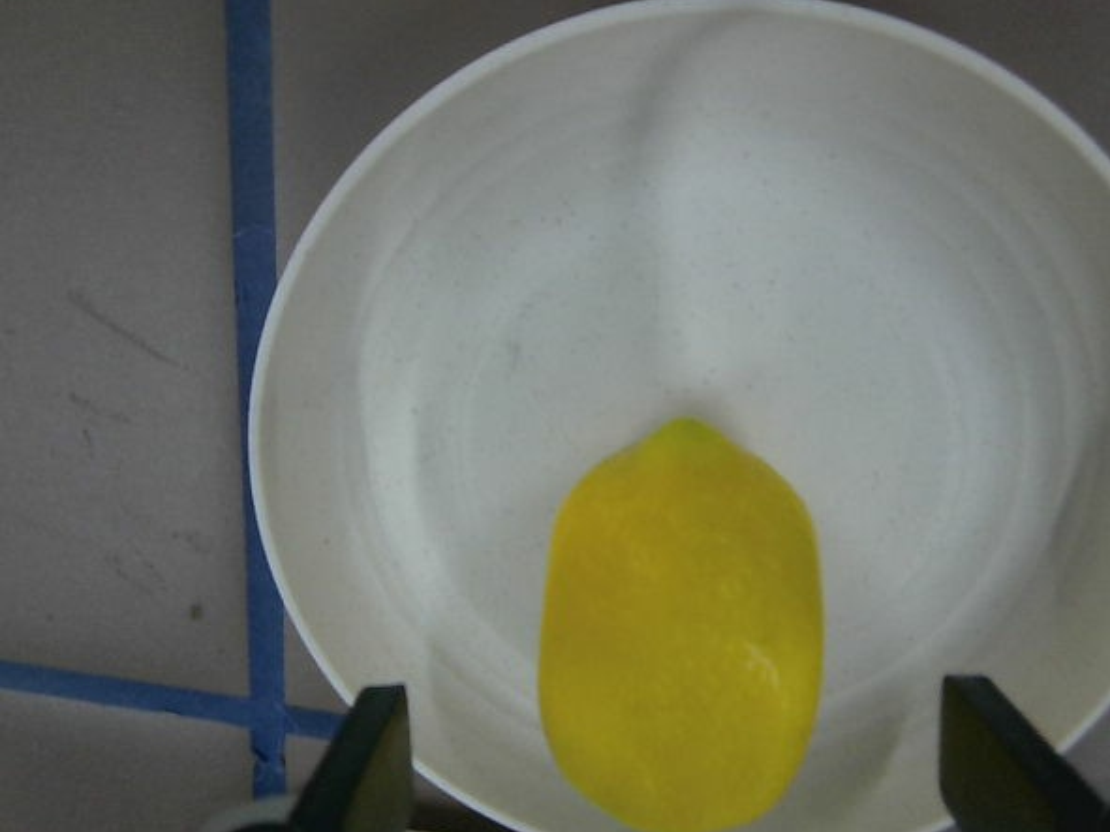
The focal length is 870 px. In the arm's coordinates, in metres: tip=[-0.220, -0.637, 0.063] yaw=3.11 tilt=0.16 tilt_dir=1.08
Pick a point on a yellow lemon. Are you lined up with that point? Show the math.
Yellow lemon: at (682, 611)
Spot straight below the gripper: (669, 699)
Offset right in the image ≈ 0.002 m
Offset up in the image ≈ 0.019 m
Image right, in the arm's axes = (cos(yaw), sin(yaw)) = (cos(3.11), sin(3.11)) = (-1.000, 0.032)
Image up, in the arm's axes = (-sin(yaw), cos(yaw)) = (-0.032, -1.000)
Move = offset right · image right + offset up · image up = 0.002 · (-1.000, 0.032) + 0.019 · (-0.032, -1.000) = (-0.003, -0.019) m
New position = tip + move = (-0.220, -0.637) + (-0.003, -0.019) = (-0.223, -0.656) m
Length of the move = √((-0.003)² + (-0.019)²) = 0.019 m
Lined up (within 0.02 m)? 0.019 < 0.02, so yes
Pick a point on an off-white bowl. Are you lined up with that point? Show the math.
Off-white bowl: at (786, 220)
Spot straight below the gripper: (669, 699)
Offset right in the image ≈ 0.024 m
Offset up in the image ≈ 0.083 m
Image right, in the arm's axes = (cos(yaw), sin(yaw)) = (cos(3.11), sin(3.11)) = (-1.000, 0.032)
Image up, in the arm's axes = (-sin(yaw), cos(yaw)) = (-0.032, -1.000)
Move = offset right · image right + offset up · image up = 0.024 · (-1.000, 0.032) + 0.083 · (-0.032, -1.000) = (-0.027, -0.082) m
New position = tip + move = (-0.220, -0.637) + (-0.027, -0.082) = (-0.247, -0.719) m
Length of the move = √((-0.027)² + (-0.082)²) = 0.086 m
Lined up (within 0.02 m)? 0.086 ≥ 0.02, so no
